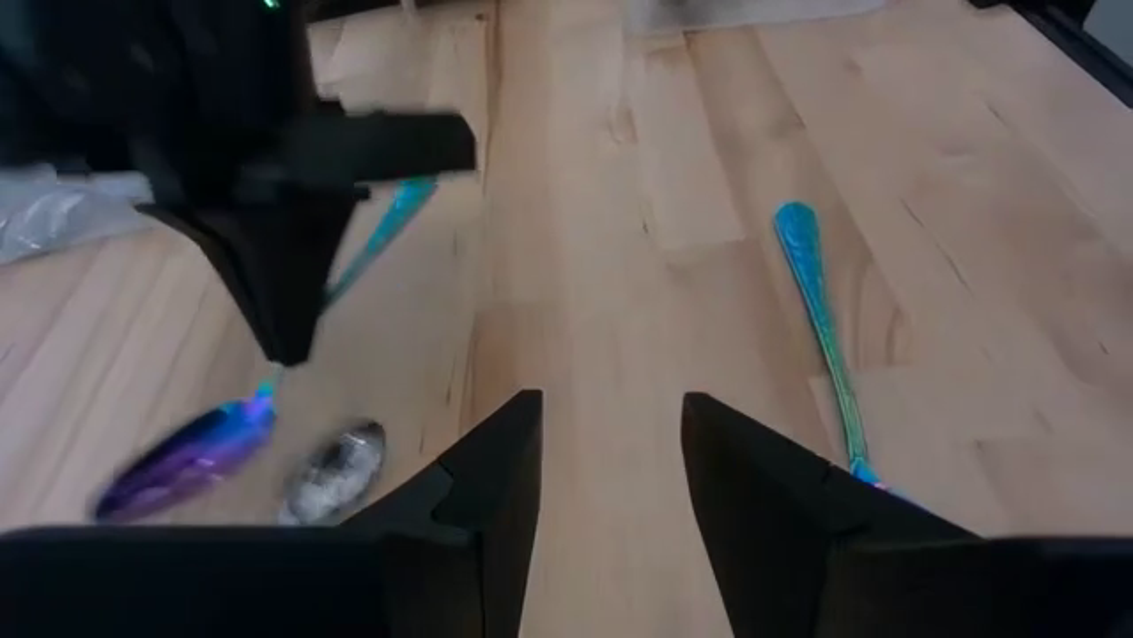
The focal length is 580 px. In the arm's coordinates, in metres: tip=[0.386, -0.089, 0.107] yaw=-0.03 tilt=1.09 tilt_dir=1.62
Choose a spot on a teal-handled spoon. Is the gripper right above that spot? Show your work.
Teal-handled spoon: pixel (797, 222)
Where the gripper would land: (654, 600)
Offset right in the image ≈ 0.085 m
Offset up in the image ≈ 0.162 m
Image right, in the arm's axes = (cos(yaw), sin(yaw)) = (cos(-0.03), sin(-0.03)) = (1.000, -0.030)
Image up, in the arm's axes = (-sin(yaw), cos(yaw)) = (0.030, 1.000)
Move = offset right × image right + offset up × image up = 0.085 × (1.000, -0.030) + 0.162 × (0.030, 1.000) = (0.090, 0.159) m
New position = tip + move = (0.386, -0.089) + (0.090, 0.159) = (0.476, 0.070) m
Length of the move = √(0.090² + 0.159²) = 0.183 m
Lined up (within 0.02 m)? 0.183 ≥ 0.02, so no
